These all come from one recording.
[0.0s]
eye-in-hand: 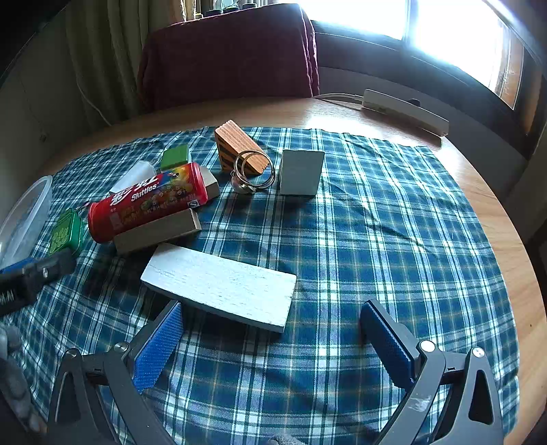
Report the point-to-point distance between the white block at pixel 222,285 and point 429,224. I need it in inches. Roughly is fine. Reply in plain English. As the crow flies, the white block at pixel 222,285 to point 429,224 is 7 in.
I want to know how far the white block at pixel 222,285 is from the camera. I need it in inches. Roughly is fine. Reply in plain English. The range from the camera to the white block at pixel 222,285 is 4 in.
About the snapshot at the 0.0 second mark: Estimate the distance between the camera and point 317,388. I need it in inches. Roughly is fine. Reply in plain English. The photo places point 317,388 at a depth of 3 in.
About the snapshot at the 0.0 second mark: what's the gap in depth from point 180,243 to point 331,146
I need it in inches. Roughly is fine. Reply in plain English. Point 331,146 sits deeper in the scene than point 180,243, by 3 in.
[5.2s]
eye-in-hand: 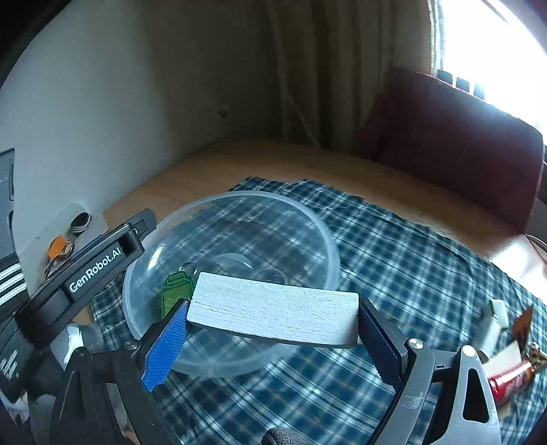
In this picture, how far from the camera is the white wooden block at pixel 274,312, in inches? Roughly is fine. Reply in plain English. The depth of the white wooden block at pixel 274,312 is 4 in.
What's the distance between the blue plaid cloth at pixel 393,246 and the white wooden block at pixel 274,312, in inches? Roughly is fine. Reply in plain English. In the real scene, the blue plaid cloth at pixel 393,246 and the white wooden block at pixel 274,312 are separated by 8 in, point to point.
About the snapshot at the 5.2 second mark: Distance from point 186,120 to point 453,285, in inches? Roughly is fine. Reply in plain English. Going straight from point 453,285 to point 186,120 covers 26 in.
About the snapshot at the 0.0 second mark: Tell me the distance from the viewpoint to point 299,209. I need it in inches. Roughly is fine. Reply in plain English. In camera coordinates, point 299,209 has a depth of 6 in.
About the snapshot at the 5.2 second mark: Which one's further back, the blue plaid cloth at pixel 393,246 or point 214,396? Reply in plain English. In terms of distance to the camera, between the blue plaid cloth at pixel 393,246 and point 214,396 the larger belongs to the blue plaid cloth at pixel 393,246.
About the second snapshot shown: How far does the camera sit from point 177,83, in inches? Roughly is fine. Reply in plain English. The camera sees point 177,83 at a depth of 16 in.
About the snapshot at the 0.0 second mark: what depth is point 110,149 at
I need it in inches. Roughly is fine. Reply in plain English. The range from the camera to point 110,149 is 10 in.
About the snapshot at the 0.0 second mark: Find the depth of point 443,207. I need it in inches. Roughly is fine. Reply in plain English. The z-distance from the camera to point 443,207 is 6 in.
